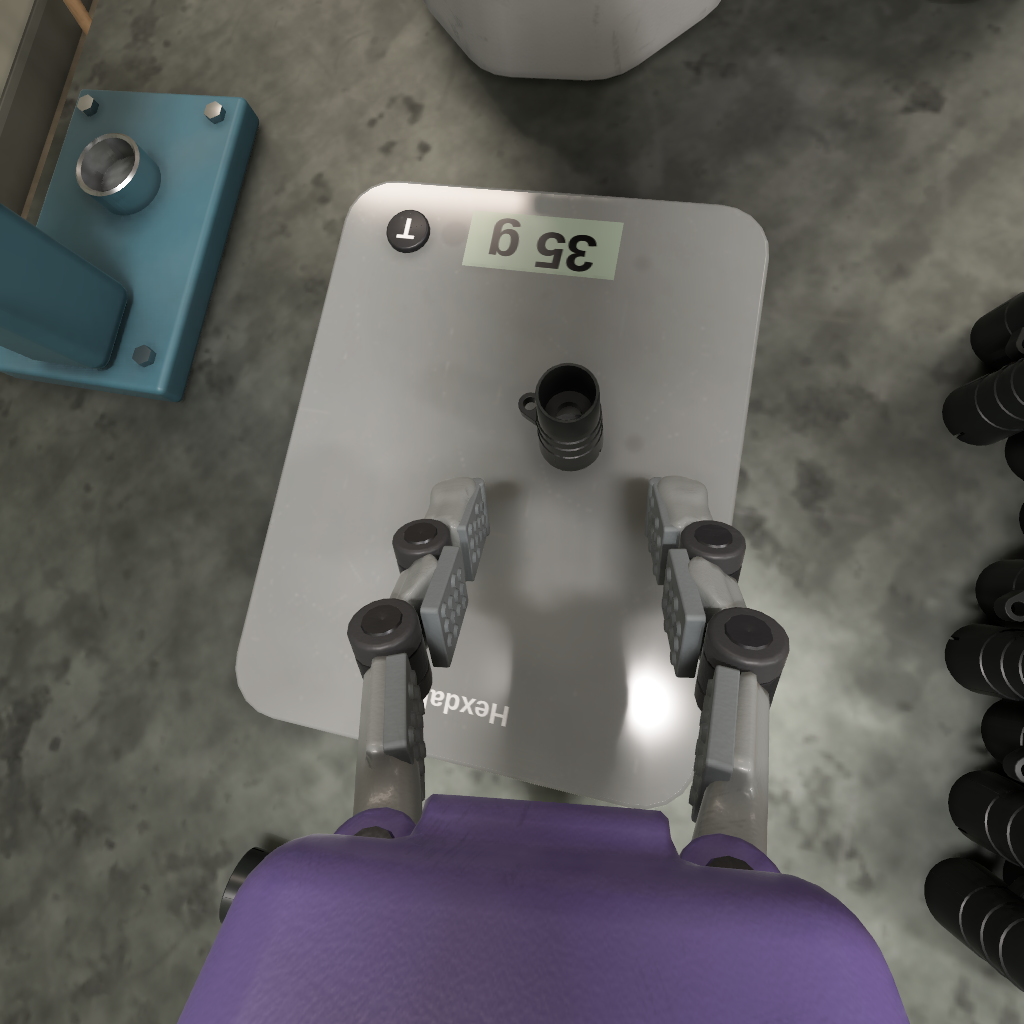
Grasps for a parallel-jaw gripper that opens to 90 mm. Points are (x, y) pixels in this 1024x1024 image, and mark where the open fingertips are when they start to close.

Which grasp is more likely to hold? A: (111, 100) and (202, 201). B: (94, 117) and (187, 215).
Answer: B

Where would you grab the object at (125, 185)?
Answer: [[84, 223], [164, 137]]

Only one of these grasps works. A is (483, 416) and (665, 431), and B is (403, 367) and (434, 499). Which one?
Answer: A

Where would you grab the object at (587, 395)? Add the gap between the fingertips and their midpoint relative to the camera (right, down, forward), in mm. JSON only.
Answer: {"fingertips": [[509, 439], [633, 423]], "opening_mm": 41, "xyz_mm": [20, -27, 178]}

